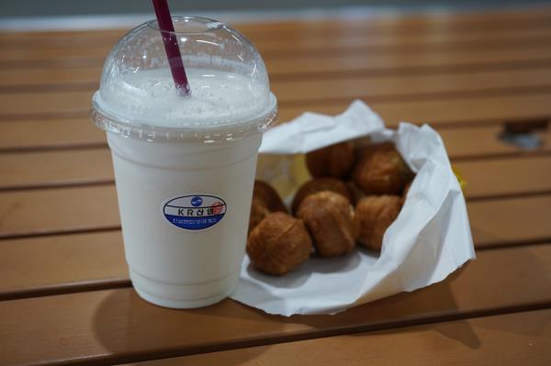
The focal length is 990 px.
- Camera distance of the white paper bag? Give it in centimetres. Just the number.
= 57.1
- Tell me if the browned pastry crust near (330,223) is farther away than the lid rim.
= Yes.
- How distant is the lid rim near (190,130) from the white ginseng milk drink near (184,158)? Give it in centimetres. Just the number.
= 1.8
